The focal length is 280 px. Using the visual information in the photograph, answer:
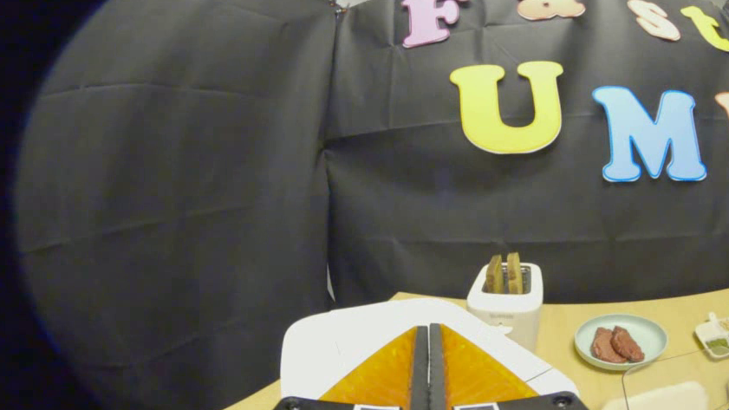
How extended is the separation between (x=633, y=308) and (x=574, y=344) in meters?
0.249

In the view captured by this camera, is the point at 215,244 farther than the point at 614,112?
Yes

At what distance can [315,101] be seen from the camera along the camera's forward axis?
1069 mm

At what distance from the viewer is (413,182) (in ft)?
2.874

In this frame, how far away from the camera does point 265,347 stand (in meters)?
0.851

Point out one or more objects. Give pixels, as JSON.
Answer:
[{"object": "worktop", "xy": [673, 307]}, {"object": "white rice cooker", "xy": [352, 337]}]

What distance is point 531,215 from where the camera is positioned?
2.202 ft

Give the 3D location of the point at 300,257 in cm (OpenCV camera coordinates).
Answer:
(-24.7, 21.8, 100.9)

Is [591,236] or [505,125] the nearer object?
[591,236]

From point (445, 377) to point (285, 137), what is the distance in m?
1.011

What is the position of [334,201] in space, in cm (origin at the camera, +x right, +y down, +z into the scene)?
(-12.0, -1.5, 107.9)

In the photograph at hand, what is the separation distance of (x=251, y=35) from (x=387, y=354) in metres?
1.150

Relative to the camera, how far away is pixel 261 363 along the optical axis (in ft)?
2.689

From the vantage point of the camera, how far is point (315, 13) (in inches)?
40.36

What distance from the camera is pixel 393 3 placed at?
929 mm

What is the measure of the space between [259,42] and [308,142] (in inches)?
20.36

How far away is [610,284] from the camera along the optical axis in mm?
521

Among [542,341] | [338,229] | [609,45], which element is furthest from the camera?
[338,229]
